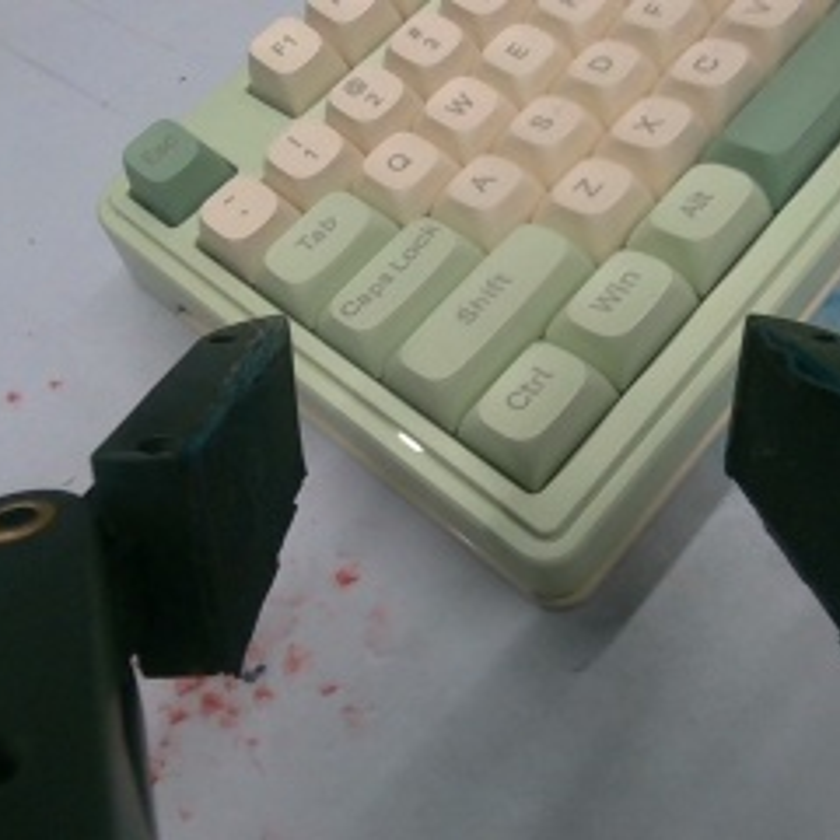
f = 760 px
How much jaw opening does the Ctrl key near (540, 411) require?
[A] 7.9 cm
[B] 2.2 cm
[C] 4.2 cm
[B] 2.2 cm

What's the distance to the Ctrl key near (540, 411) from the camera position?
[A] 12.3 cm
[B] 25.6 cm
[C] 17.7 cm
[A] 12.3 cm

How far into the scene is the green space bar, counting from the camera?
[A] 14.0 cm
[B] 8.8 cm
[A] 14.0 cm

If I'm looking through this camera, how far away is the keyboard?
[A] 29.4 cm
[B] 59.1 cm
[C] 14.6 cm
[C] 14.6 cm

